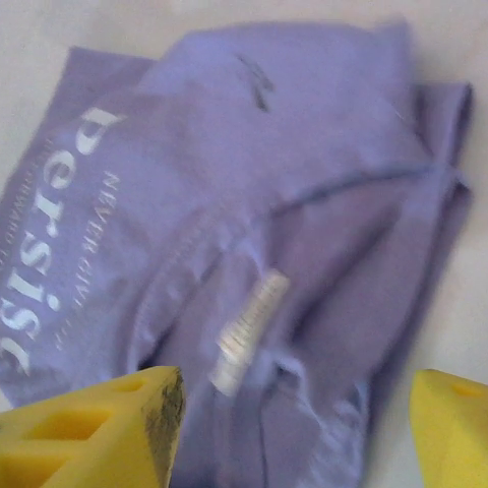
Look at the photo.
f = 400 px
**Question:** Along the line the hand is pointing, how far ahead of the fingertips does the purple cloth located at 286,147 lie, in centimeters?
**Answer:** Around 12.6 centimeters forward.

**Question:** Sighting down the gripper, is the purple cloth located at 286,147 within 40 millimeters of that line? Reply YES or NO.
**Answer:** YES

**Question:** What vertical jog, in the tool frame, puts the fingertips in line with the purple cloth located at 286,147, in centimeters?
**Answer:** Move the gripper 2.7 centimeters up.

